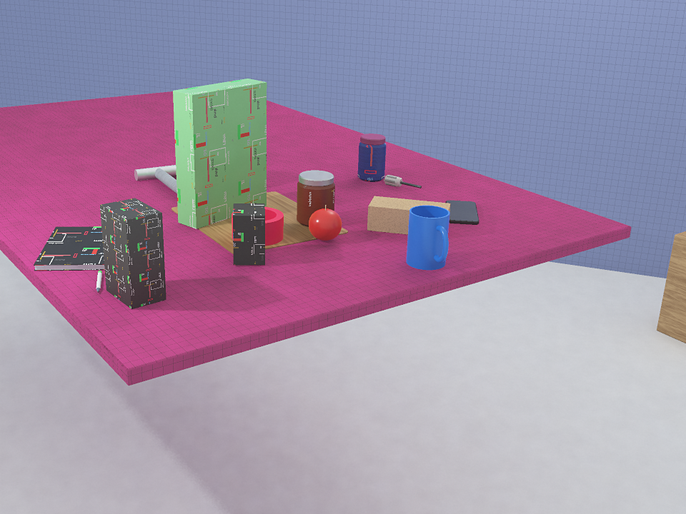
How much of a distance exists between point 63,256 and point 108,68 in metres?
3.085

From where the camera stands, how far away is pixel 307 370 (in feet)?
9.823

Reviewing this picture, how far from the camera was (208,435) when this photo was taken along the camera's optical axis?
260.6cm

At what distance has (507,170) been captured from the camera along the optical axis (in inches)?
155.52

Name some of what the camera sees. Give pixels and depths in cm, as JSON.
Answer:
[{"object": "phone", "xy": [463, 213], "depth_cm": 189.3}, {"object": "box", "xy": [219, 149], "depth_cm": 174.6}]

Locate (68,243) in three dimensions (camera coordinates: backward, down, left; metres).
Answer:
(-1.629, -0.025, 0.526)

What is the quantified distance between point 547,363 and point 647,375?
351mm

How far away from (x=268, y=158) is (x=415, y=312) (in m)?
1.370

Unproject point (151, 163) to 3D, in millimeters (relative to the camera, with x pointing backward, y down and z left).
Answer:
(-2201, -241, 497)

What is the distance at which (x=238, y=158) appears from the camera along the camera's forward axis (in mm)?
1795

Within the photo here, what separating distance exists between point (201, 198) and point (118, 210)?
0.373 metres

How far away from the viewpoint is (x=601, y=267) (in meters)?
3.972

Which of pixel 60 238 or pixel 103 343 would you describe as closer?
pixel 103 343

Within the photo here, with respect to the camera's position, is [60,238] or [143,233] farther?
[60,238]

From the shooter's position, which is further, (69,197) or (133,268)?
(69,197)

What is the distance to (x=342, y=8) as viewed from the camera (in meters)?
3.923

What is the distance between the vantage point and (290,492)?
7.751ft

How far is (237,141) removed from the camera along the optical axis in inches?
70.10
